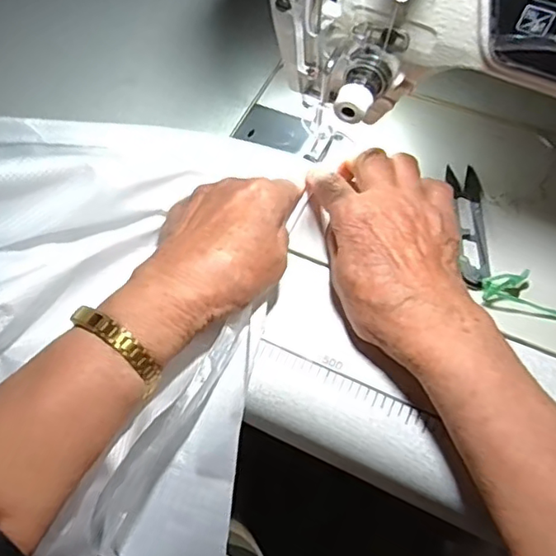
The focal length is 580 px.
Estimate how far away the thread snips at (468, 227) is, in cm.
39.2
